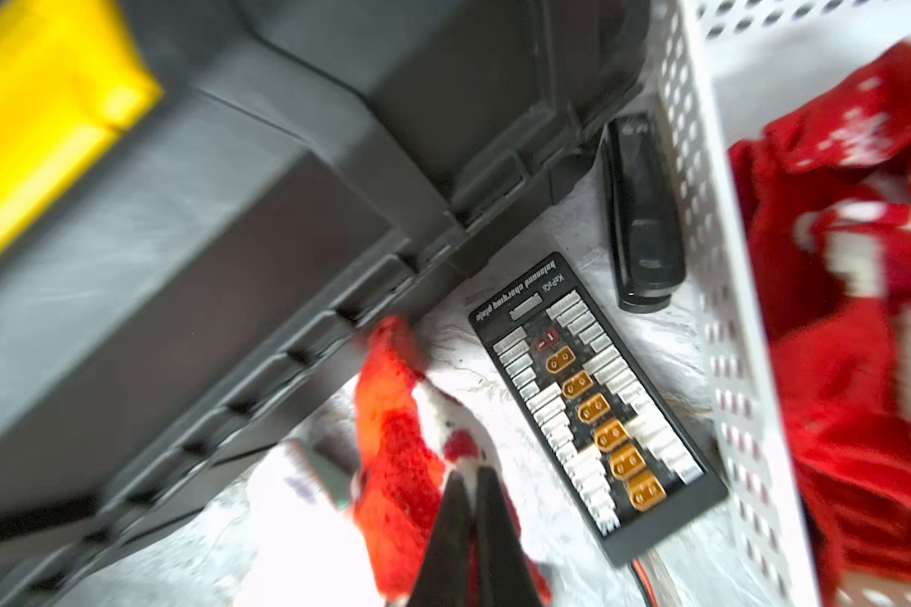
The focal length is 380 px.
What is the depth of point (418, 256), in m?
0.155
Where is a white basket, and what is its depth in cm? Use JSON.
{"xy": [780, 18], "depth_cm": 21.6}
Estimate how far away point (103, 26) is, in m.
0.105
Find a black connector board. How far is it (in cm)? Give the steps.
Location: (641, 478)
Opposite edges: (542, 439), (642, 372)
Size in the image = sqrt((642 - 542)^2 + (439 - 372)^2) = 120 px
True size ≈ 6.4 cm
Distance = focal length * true size / size in the image = 380 * 6.4 / 120 = 20.3 cm
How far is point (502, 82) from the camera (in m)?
0.122
